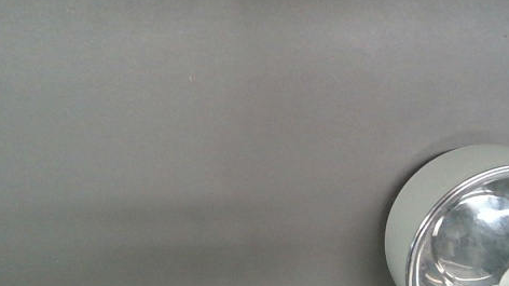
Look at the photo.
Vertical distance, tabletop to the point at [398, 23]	0 cm
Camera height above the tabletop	54 cm
